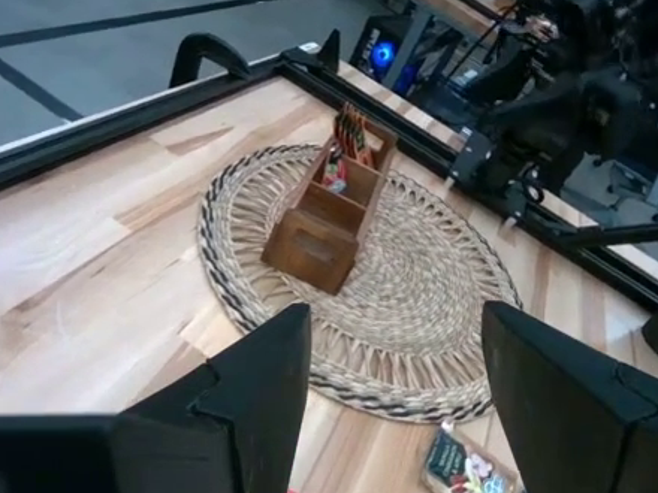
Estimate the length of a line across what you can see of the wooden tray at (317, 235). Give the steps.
Actual size ≈ 7.8 cm
Opposite edges: (301, 184), (372, 219)
Size in the image = √((372 - 301)² + (219 - 184)²) = 79 px
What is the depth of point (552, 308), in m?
0.612
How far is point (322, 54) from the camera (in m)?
0.818
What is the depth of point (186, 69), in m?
0.657
